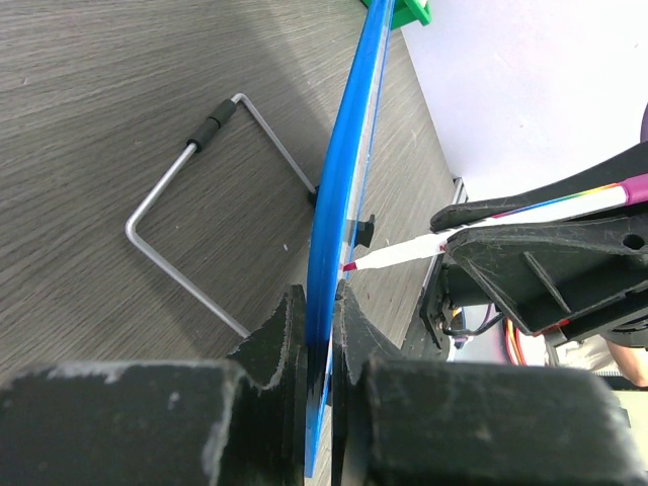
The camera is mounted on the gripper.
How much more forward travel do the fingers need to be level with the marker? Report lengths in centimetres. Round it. about 5 cm
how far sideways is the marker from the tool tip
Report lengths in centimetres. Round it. 14 cm to the right
